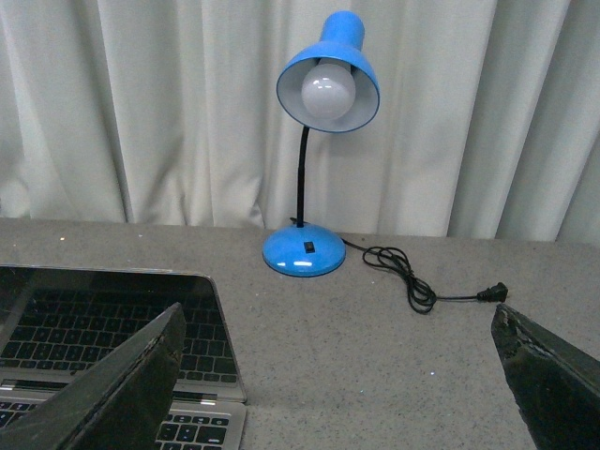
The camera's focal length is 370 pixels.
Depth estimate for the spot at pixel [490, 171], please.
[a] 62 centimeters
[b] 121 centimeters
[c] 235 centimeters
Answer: [a]
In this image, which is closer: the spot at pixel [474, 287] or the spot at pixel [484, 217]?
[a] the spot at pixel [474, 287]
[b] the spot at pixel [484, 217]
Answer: [a]
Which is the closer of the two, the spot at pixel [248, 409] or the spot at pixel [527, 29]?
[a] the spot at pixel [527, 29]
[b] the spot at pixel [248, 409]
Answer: [b]
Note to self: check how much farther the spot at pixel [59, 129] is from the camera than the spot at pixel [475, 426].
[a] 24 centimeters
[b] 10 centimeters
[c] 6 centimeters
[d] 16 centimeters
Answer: [a]
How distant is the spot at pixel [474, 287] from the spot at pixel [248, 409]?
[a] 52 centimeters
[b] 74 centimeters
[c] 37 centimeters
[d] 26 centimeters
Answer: [c]
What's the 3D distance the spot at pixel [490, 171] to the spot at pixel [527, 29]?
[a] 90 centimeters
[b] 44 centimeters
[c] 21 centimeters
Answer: [c]
